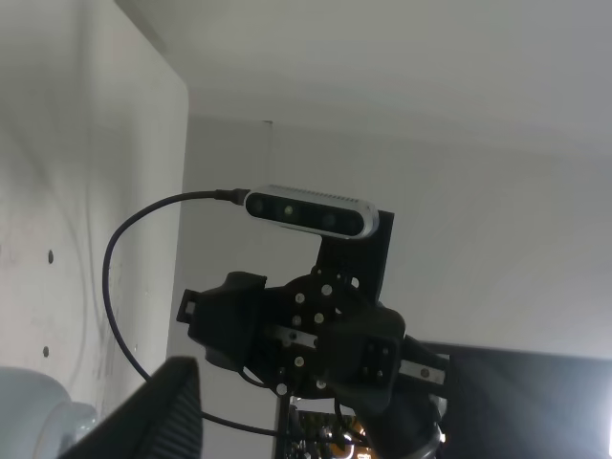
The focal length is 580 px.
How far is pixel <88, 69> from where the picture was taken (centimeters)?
Roughly 42.8 cm from the viewpoint.
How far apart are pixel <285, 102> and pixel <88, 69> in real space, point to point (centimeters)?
Roughly 36.5 cm in a straight line.
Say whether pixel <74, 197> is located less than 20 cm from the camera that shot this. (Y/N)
N
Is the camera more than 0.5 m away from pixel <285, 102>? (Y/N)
Y
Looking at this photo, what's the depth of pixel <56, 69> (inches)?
14.8 in.
